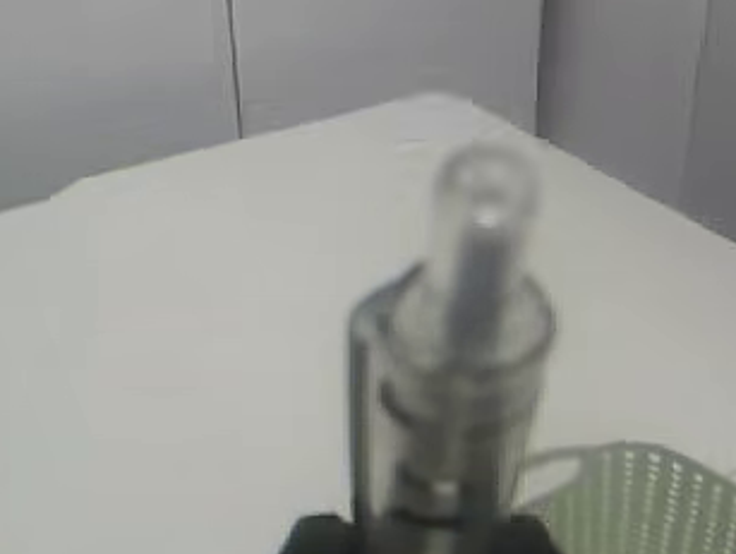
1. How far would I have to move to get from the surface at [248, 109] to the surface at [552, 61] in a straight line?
The distance of the surface at [248, 109] from the surface at [552, 61] is about 39.2 centimetres.
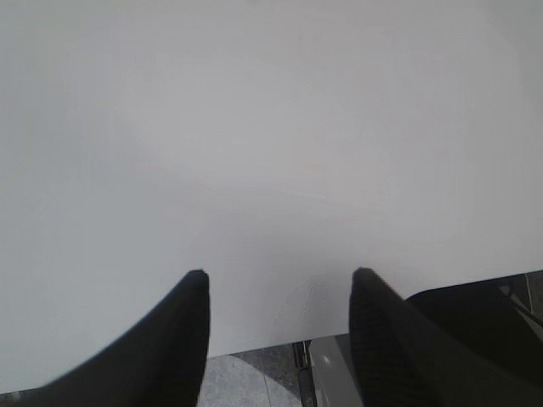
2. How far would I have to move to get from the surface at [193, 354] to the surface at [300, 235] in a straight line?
The distance of the surface at [193, 354] from the surface at [300, 235] is about 26.4 centimetres.
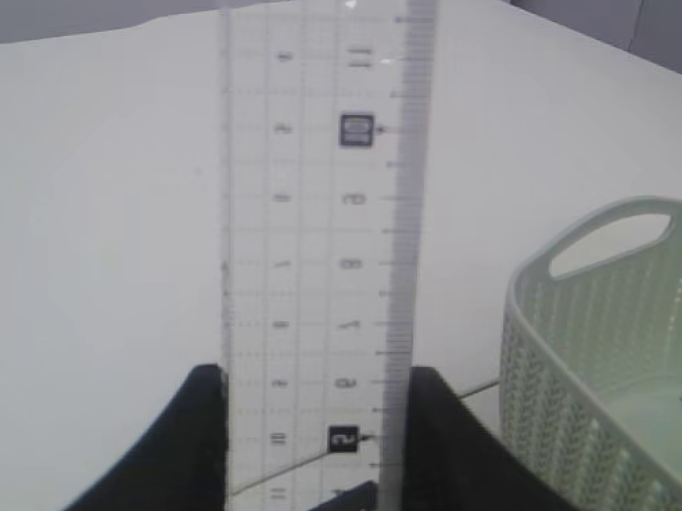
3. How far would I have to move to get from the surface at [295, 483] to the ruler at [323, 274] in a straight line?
The distance of the surface at [295, 483] from the ruler at [323, 274] is about 3.6 centimetres.
